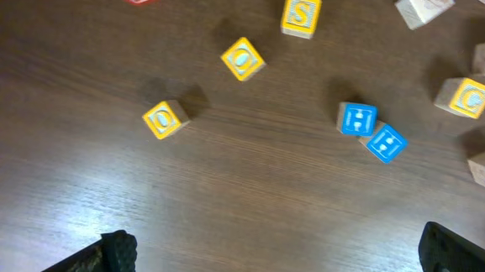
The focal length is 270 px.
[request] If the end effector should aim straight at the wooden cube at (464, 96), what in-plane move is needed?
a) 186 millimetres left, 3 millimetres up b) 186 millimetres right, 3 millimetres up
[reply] b
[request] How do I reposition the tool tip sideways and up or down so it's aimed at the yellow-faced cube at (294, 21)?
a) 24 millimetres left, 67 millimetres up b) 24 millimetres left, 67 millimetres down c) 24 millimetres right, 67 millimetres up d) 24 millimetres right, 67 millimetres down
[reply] c
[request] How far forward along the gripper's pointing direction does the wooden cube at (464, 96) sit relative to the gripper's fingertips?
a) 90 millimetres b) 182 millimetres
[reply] b
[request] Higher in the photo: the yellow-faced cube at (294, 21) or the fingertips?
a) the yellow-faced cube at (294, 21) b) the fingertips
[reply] a
